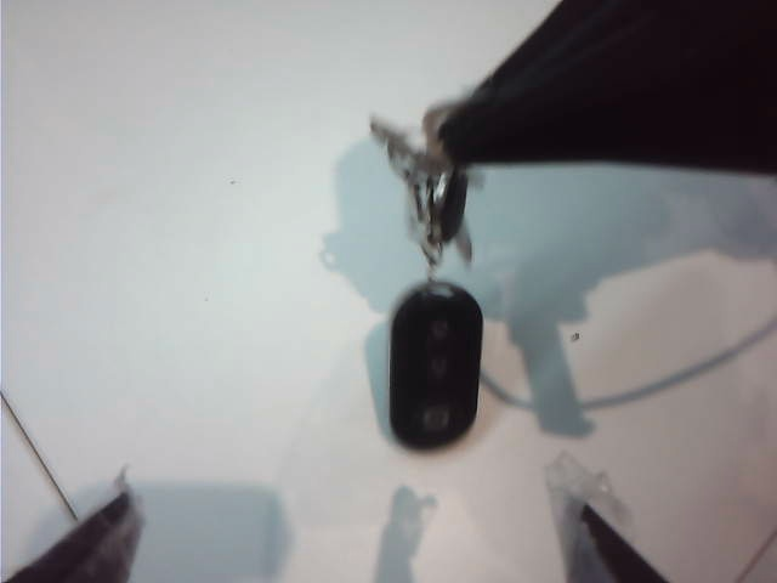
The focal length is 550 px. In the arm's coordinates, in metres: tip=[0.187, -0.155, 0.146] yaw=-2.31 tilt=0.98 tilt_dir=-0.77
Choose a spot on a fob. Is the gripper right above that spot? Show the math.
Fob: at (438, 321)
Going straight down, the gripper lands at: (352, 545)
Offset right in the image ≈ 0.026 m
Offset up in the image ≈ 0.071 m
Image right, in the arm's axes = (cos(yaw), sin(yaw)) = (cos(-2.31), sin(-2.31)) = (-0.674, -0.739)
Image up, in the arm's axes = (-sin(yaw), cos(yaw)) = (0.739, -0.674)
Move = offset right × image right + offset up × image up = 0.026 × (-0.674, -0.739) + 0.071 × (0.739, -0.674) = (0.035, -0.067) m
Goal = tip + move = (0.187, -0.155) + (0.035, -0.067) = (0.222, -0.222) m
Distance to move = √(0.035² + (-0.067)²) = 0.076 m
Lined up (within 0.02 m)? 0.076 ≥ 0.02, so no
